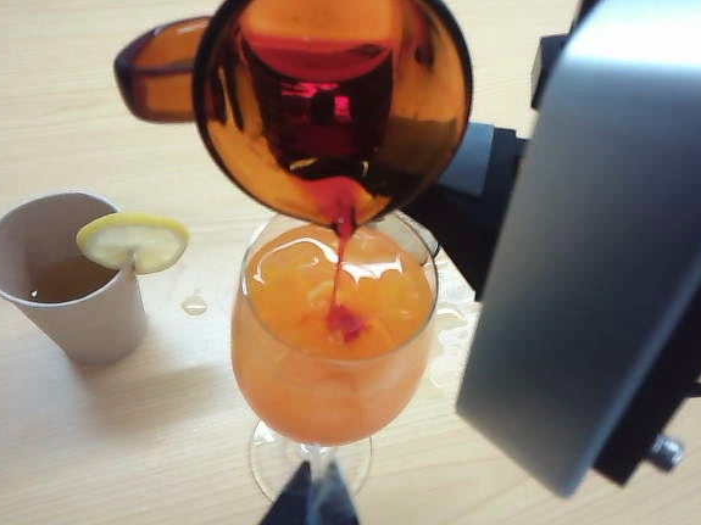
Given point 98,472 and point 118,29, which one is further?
point 118,29

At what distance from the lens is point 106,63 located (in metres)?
0.527

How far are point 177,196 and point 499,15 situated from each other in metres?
0.443

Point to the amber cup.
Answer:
(335, 91)

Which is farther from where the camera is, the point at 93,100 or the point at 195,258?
the point at 93,100

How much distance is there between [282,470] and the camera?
1.096 feet

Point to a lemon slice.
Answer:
[133, 239]

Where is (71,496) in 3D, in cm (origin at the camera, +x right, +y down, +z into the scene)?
(-15.6, 13.1, 31.6)

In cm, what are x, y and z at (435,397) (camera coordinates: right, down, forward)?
(5.7, 9.1, 37.0)

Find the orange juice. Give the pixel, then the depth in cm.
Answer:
[335,310], 18.1 cm

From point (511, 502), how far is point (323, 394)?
0.714 ft

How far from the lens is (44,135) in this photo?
46.8 cm

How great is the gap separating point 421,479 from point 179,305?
0.654ft

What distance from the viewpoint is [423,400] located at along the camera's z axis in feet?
1.207

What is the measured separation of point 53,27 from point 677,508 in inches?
25.91

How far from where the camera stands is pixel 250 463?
335 millimetres

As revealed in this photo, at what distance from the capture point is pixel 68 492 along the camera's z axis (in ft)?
1.041

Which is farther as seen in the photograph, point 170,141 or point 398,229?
point 170,141

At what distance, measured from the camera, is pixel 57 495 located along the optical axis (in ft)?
1.036

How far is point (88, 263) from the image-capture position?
35.5 cm
